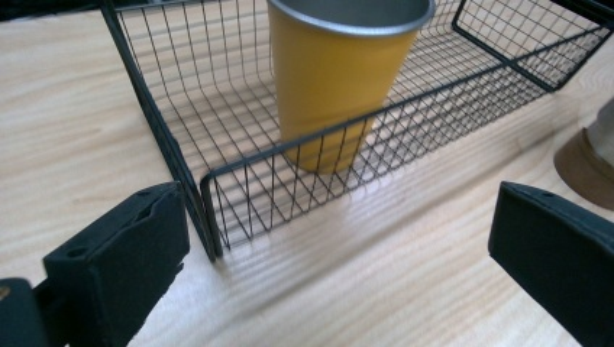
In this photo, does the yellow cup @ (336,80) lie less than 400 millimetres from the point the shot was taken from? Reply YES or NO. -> YES
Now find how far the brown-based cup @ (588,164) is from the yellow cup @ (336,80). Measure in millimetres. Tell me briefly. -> About 212 millimetres apart.
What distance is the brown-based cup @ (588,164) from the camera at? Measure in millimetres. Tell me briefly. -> Close to 228 millimetres.
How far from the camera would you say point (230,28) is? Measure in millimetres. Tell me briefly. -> It's 331 millimetres away.
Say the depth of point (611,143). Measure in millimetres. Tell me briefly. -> Approximately 214 millimetres.
